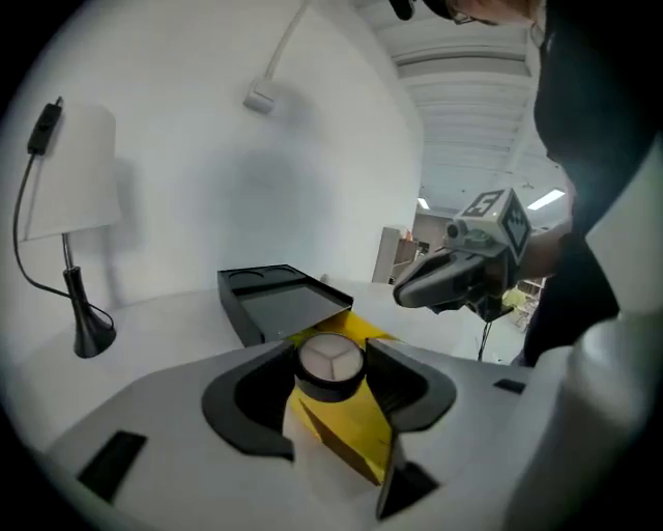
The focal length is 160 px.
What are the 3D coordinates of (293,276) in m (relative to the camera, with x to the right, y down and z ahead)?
(-0.095, 0.033, 0.399)

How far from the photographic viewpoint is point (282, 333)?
0.207 metres

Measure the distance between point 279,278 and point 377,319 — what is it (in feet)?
0.933

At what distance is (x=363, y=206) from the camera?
0.877 metres

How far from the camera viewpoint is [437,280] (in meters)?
0.142

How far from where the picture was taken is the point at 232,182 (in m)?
0.361

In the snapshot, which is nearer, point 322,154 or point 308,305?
point 308,305

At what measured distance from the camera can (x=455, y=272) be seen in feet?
0.447

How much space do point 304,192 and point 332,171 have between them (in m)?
0.184

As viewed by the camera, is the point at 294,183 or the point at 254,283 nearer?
the point at 254,283

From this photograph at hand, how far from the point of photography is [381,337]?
0.274 metres

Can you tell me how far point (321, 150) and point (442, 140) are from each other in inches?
100.45

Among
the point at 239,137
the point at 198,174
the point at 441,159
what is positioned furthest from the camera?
the point at 441,159

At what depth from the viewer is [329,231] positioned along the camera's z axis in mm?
718

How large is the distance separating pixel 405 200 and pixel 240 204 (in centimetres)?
153.4

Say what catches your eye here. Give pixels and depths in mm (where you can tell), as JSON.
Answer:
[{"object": "pale lid", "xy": [329, 360], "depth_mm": 105}, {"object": "white-shaded lamp", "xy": [65, 198]}, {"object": "black tray", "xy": [278, 302], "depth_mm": 290}]

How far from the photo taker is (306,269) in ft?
2.184

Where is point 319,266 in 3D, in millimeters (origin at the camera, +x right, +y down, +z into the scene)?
(-49, 11, 728)
